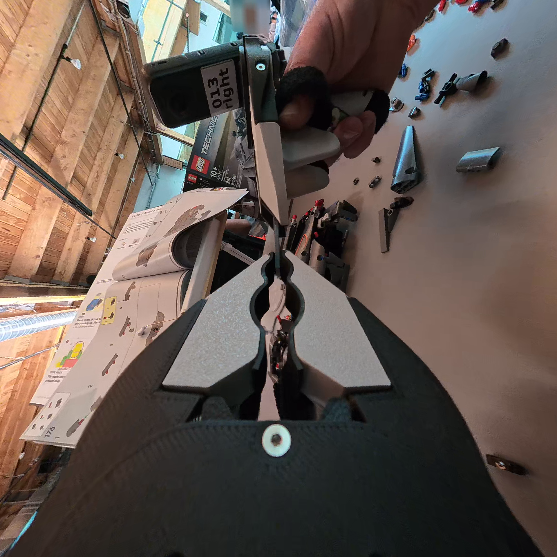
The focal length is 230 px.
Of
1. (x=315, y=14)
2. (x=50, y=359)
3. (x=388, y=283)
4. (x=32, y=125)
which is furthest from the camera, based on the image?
(x=50, y=359)

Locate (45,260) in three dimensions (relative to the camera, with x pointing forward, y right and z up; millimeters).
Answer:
(4207, -4191, 321)

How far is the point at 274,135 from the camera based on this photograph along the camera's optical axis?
0.146 m

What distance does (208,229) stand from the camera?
0.422m

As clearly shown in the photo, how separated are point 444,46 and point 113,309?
58.4 centimetres

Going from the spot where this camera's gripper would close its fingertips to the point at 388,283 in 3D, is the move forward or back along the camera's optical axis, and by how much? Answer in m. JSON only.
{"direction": "forward", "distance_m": 0.082}

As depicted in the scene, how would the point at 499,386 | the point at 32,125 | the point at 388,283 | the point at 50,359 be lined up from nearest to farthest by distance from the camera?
the point at 499,386
the point at 388,283
the point at 32,125
the point at 50,359

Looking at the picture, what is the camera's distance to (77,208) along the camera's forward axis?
395.7 centimetres

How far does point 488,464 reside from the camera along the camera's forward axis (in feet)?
0.436

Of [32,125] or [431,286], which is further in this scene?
[32,125]

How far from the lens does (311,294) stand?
0.097 metres

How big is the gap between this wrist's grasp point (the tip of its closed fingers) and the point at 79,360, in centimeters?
42.0

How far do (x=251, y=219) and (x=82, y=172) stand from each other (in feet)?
11.320

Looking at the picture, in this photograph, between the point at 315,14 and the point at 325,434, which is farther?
the point at 315,14

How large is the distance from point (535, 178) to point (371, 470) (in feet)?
0.661

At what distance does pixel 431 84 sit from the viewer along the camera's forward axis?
0.816ft

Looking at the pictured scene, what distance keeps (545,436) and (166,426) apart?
6.91 inches

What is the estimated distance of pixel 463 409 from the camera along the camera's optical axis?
0.492 ft

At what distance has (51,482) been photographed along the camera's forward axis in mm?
4558

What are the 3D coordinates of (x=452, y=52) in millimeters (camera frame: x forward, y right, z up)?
(233, 174, 225)

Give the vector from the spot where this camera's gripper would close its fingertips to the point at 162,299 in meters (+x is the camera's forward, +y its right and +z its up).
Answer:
(0.222, -0.186, -0.049)

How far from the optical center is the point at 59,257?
459.3 centimetres

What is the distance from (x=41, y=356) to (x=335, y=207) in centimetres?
632.3

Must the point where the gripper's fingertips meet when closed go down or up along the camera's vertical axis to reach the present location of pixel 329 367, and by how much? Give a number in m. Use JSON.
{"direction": "down", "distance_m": 0.041}

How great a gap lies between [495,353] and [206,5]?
306.96 inches

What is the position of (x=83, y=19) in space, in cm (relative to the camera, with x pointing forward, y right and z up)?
(358.8, -299.5, 398.4)

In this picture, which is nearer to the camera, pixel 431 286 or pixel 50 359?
pixel 431 286
